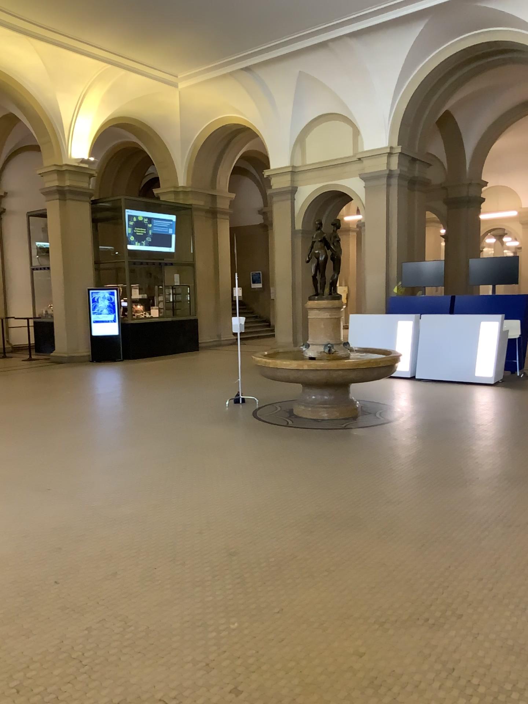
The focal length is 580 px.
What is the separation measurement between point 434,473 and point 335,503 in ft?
3.46

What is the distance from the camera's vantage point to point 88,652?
8.62 ft

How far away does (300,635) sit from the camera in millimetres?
2717

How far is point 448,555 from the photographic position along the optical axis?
11.4 ft

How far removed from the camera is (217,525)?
4.02 metres

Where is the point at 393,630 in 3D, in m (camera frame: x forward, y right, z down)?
(2.74, 0.61, 1.34)

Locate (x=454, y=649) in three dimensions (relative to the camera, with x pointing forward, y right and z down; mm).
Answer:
(2588, 845, 1349)

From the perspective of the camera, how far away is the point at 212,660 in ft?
8.38

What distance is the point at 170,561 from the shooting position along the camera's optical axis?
11.5ft

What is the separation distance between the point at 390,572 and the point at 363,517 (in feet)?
2.65

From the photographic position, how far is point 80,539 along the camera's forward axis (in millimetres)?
3834

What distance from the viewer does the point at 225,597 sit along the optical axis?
307cm

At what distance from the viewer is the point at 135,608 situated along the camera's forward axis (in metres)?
2.98

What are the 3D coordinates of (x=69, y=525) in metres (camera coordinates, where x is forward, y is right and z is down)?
(4.05, -1.35, 1.26)
